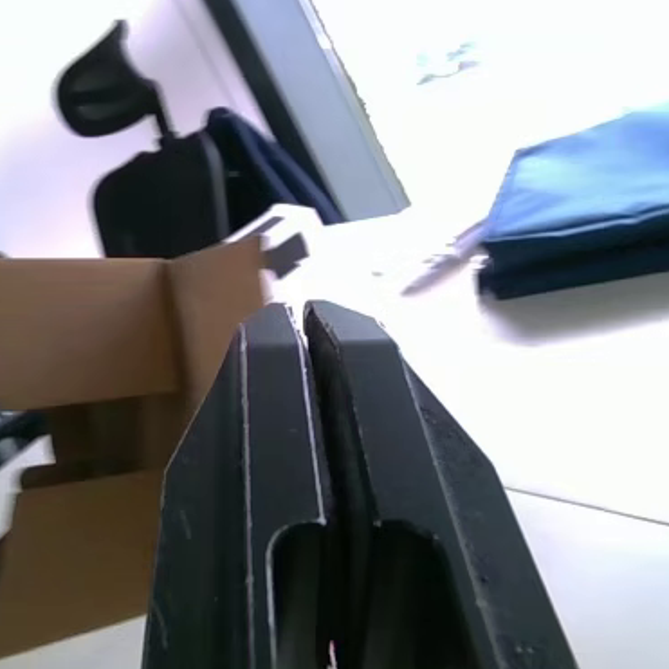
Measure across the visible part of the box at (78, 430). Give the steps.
Real span ≈ 9.4 cm
Endpoints: (68, 261), (91, 630)
Apparent span = sqrt((91 - 68)^2 + (630 - 261)^2) = 370 px
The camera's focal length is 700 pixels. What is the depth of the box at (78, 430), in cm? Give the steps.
Depth = focal length * real span / apparent span = 700 * 9.4 / 370 = 17.8 cm
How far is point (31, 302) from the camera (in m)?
0.176
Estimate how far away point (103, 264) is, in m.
0.187
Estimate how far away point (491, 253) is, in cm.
54.1
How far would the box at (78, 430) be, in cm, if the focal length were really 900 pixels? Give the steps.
Depth = focal length * real span / apparent span = 900 * 9.4 / 370 = 22.9 cm
